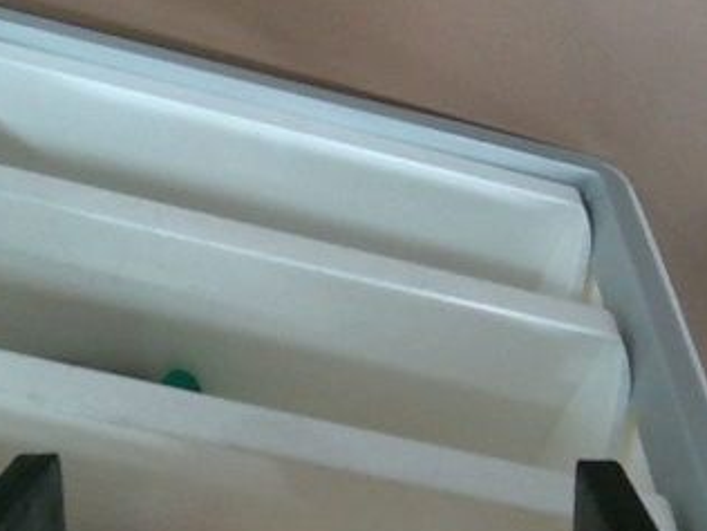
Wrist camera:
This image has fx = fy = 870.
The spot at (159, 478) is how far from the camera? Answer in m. 0.206 meters
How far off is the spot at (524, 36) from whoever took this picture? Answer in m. 0.295 meters
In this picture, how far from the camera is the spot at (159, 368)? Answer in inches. 11.3 inches
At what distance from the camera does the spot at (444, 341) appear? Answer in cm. 26.5 centimeters
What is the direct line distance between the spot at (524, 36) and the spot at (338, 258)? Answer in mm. 109 millimeters
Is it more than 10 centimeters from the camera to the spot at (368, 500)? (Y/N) Y
